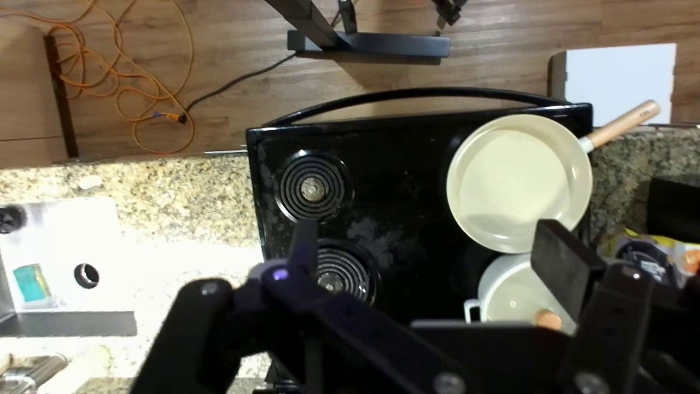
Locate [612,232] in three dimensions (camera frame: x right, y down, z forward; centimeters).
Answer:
(59.4, 8.0, 91.8)

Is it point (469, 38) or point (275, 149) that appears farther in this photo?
point (469, 38)

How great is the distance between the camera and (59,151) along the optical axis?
5.827 ft

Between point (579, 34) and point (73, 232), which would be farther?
point (579, 34)

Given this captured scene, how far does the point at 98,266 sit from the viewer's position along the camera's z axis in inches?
41.70

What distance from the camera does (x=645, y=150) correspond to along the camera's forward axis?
906mm

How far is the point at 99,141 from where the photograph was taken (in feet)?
6.12

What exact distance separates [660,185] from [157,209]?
1.17 m

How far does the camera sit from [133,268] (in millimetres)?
1047

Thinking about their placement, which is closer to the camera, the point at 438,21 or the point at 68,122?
the point at 438,21

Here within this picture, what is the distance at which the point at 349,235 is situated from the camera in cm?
94.4

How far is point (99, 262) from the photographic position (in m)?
1.06

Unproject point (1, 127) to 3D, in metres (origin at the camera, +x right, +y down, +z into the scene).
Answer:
(-1.355, -0.273, 1.551)

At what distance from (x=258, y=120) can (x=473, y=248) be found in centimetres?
120.9

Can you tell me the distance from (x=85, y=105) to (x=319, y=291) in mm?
2155

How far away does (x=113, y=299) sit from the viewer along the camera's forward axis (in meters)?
1.07

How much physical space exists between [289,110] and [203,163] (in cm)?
86.3

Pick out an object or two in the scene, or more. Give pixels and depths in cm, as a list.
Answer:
- pot (509, 296): 81.9 cm
